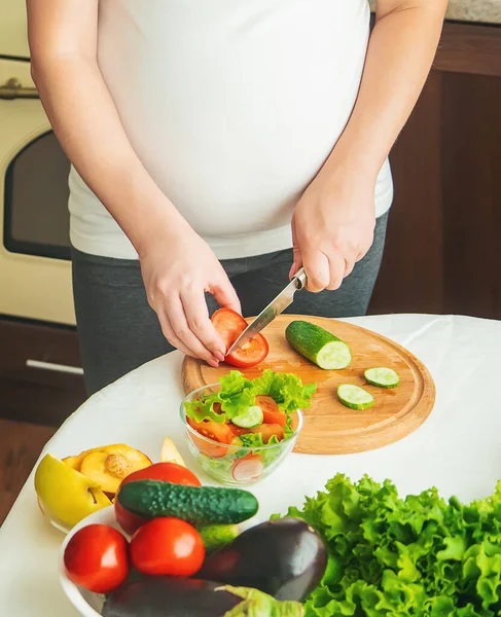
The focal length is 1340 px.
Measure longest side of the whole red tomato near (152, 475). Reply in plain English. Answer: Based on the photo, the length of the whole red tomato near (152, 475) is estimated at 7 cm.
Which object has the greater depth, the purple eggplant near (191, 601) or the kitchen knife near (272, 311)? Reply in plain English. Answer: Out of the purple eggplant near (191, 601) and the kitchen knife near (272, 311), the one further from the camera is the kitchen knife.
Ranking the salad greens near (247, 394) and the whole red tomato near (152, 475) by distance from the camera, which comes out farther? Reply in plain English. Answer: Between the salad greens near (247, 394) and the whole red tomato near (152, 475), the object deeper in the scene is the salad greens.
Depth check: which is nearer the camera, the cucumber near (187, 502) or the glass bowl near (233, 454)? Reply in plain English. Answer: When the cucumber near (187, 502) and the glass bowl near (233, 454) are compared by distance to the camera, the closer is the cucumber.
